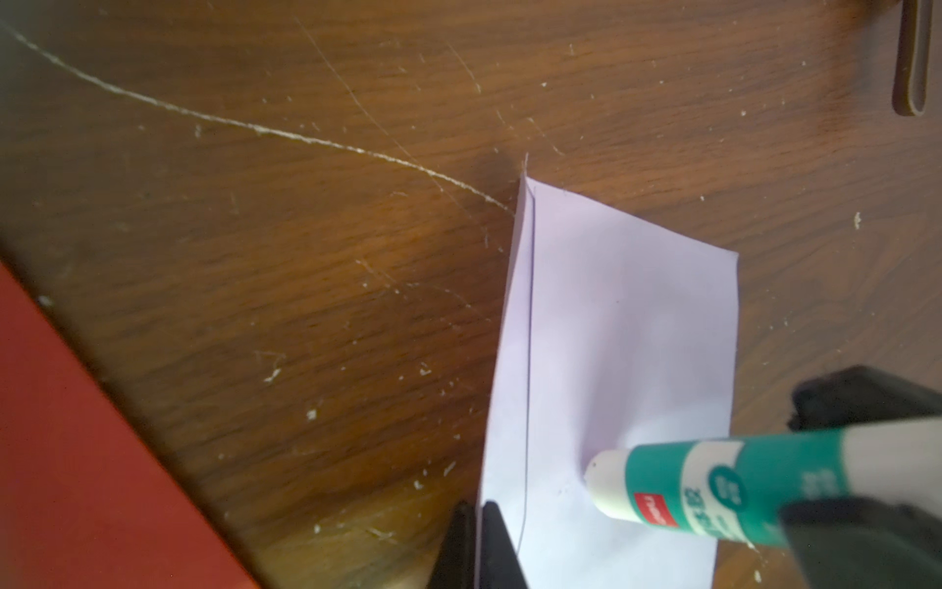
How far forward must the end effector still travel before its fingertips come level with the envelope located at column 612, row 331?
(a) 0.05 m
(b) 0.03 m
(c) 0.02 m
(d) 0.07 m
(a)
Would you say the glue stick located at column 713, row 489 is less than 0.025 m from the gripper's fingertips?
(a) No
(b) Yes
(a)
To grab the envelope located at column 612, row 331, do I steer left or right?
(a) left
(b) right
(b)
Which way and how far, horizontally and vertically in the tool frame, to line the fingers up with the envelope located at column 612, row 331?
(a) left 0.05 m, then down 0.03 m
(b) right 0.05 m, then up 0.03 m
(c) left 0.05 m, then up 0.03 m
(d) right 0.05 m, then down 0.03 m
(b)
